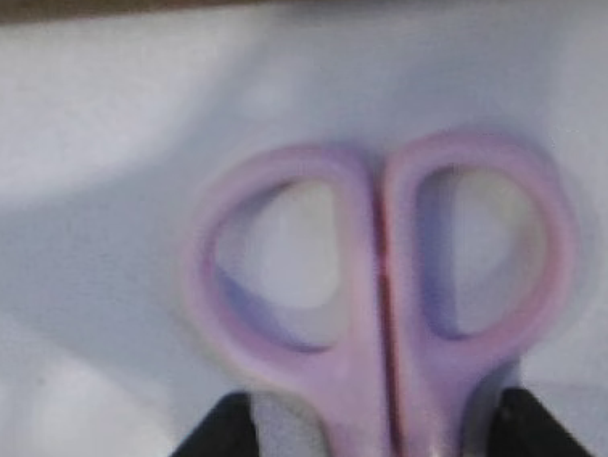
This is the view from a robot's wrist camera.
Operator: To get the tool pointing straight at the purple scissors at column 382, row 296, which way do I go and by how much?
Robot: Right: 0.1 in / up: 0.8 in
